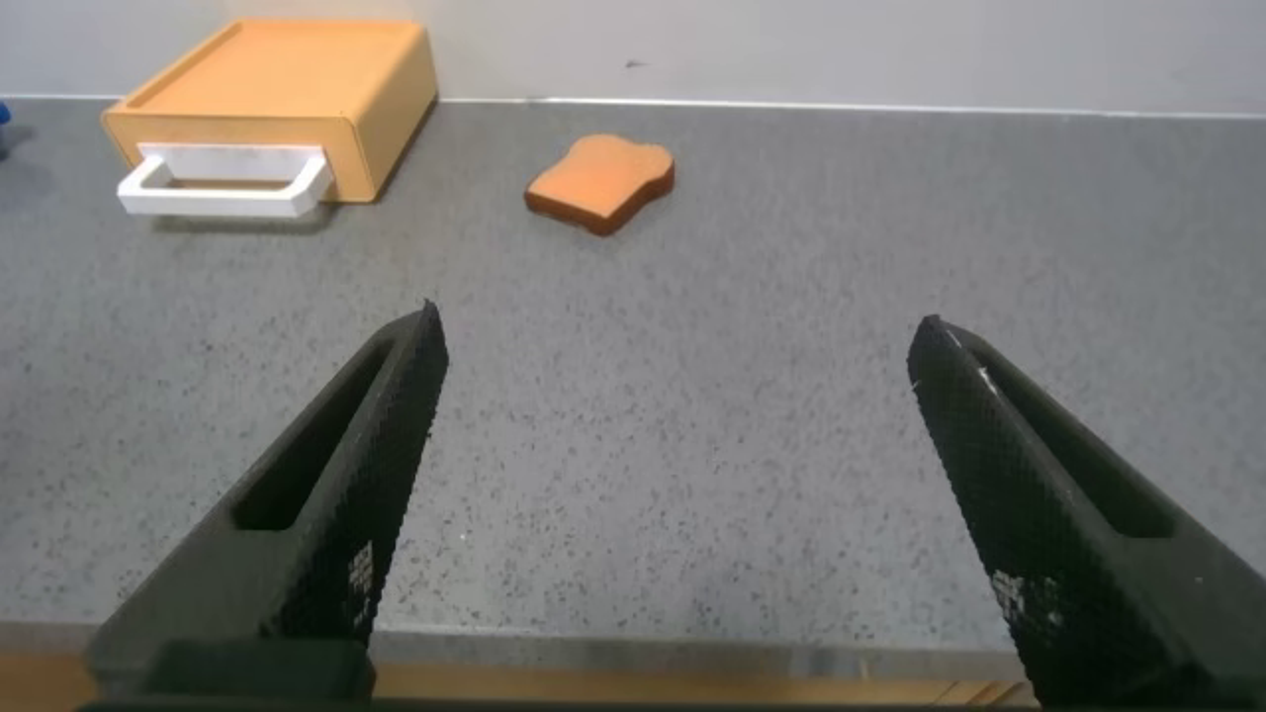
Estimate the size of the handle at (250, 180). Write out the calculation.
Actual size ≈ 15.4 cm
Edges: (123, 180), (331, 180)
Size in pixels = 331 − 123 = 208 px
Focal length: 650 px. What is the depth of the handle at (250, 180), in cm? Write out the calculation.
Depth = focal length × actual size ÷ size in pixels = 650 × 15.4 ÷ 208 = 48.1 cm
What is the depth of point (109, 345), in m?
0.419
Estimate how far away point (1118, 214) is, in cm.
52.3
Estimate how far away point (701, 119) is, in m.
0.649
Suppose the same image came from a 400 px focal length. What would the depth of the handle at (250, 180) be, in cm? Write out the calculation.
Depth = focal length × actual size ÷ size in pixels = 400 × 15.4 ÷ 208 = 29.6 cm
